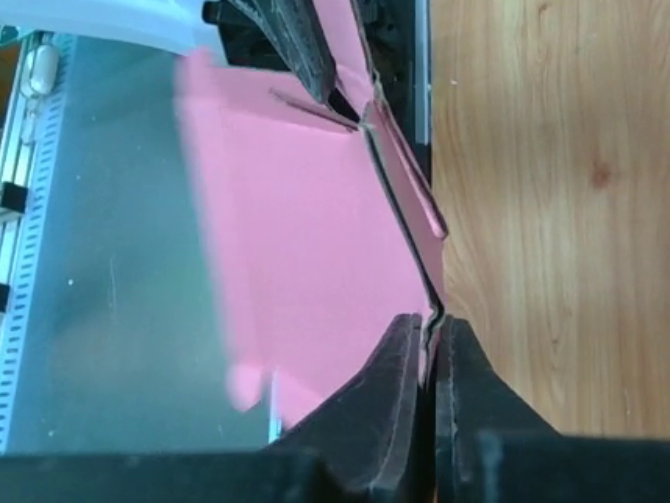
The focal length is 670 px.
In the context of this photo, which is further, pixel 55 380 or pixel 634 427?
pixel 55 380

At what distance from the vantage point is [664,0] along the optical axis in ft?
1.237

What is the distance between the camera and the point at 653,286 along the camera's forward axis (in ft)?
1.118

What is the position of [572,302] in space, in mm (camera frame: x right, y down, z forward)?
(136, 29, 368)

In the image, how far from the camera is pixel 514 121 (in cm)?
42.3

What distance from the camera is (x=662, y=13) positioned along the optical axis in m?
0.376

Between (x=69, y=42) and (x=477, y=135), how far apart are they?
580 mm

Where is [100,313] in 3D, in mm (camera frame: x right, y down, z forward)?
(-209, 56, 643)

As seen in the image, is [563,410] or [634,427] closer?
[634,427]

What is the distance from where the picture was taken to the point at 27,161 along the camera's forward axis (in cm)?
80.3

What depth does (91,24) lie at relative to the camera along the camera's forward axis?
0.407m

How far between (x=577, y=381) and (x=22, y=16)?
375mm

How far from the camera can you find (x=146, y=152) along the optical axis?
667mm

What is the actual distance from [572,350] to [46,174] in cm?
61.6

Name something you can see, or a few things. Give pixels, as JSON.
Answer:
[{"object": "pink sheet", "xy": [295, 216]}]

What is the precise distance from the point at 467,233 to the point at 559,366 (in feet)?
0.345

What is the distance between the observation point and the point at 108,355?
62.0 centimetres
